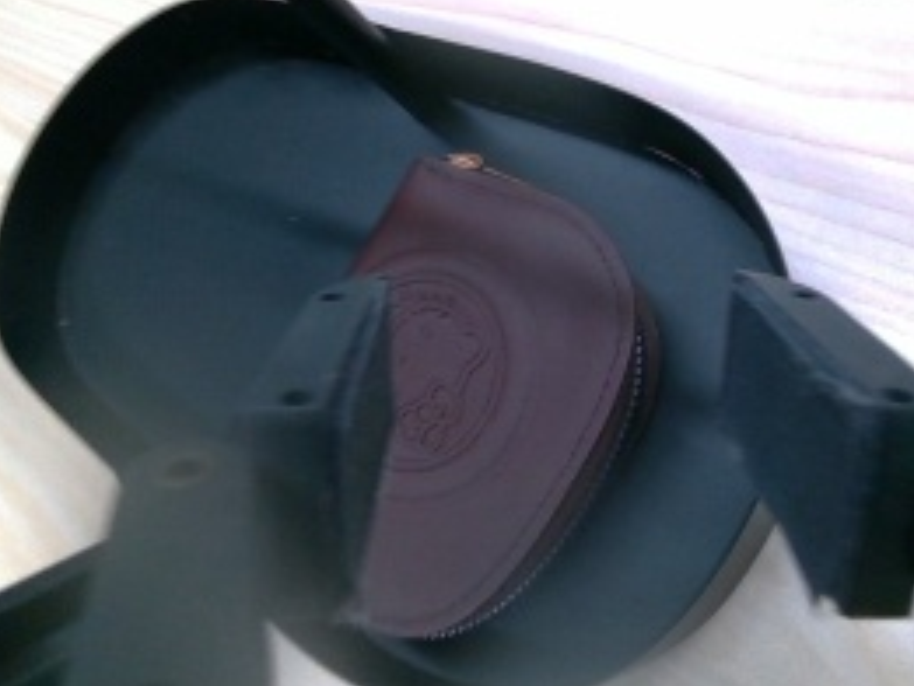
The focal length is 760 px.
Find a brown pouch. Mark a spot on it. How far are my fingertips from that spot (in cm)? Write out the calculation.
Where the fingertips would meet: pixel (552, 330), depth ≈ 11.2 cm
Brown pouch: pixel (523, 323), depth ≈ 17.1 cm
Ahead = object depth − fingertip depth = 17.1 − 11.2 = 5.9 cm
Right of the fingertips ≈ -0.2 cm
Down from the fingertips ≈ 0.2 cm
Straight-line distance = √(ahead² + right² + down²) = √(5.9² + (-0.2)² + 0.2²) = 5.9 cm
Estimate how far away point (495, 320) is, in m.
0.174
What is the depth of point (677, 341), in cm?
18.5
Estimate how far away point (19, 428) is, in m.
0.285
